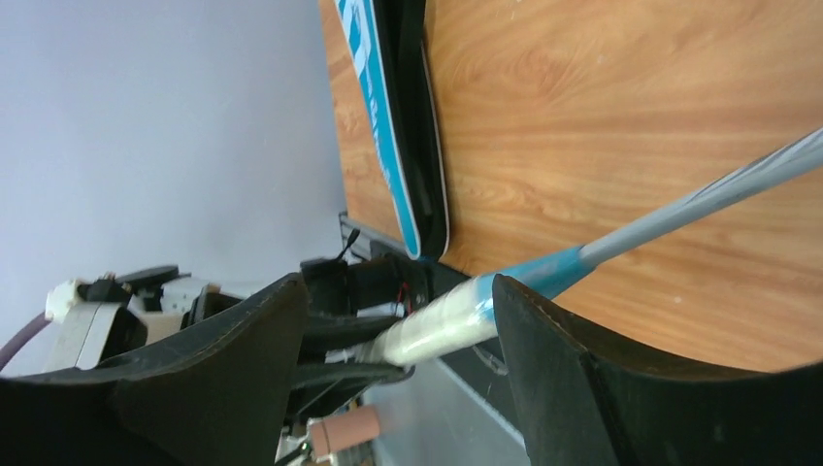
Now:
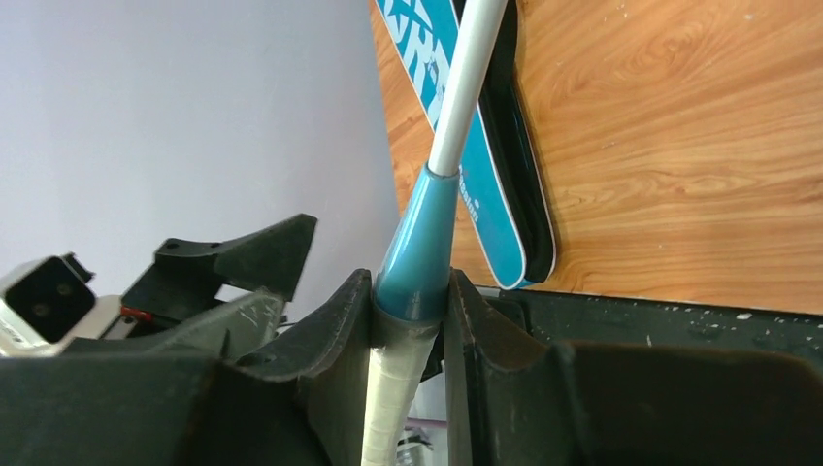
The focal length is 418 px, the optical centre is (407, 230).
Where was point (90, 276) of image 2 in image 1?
moved
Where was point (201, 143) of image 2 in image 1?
[123, 71]
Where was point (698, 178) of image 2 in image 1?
[552, 202]
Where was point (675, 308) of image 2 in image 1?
hidden
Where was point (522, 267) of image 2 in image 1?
[417, 245]
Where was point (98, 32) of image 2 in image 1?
out of view
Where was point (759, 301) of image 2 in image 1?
hidden
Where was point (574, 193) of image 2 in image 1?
[467, 183]
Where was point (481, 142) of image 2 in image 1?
[388, 117]
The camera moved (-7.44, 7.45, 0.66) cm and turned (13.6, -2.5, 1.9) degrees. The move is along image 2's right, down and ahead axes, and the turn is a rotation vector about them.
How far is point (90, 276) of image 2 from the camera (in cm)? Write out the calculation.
In image 1: it moved, so can't triangulate
Estimated depth: about 27.2 cm
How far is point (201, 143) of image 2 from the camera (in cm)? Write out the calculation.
In image 1: (123, 71)
Lens distortion: small
Without the rotation = (123, 71) rotated by (-13.6, 2.5, -1.9) degrees = (160, 188)
Parallax in y = 188 - 143 = 45 px
Pixels from centre = 188 - 230 = -42 px
Depth = (focal length * move down - pixels from centre * move ahead) / parallax = (418 * 7.45 - (-42) * 0.66) / 45 = (3114.1 - (-27.72)) / 45 = 3141.82 / 45 = 69.8 cm
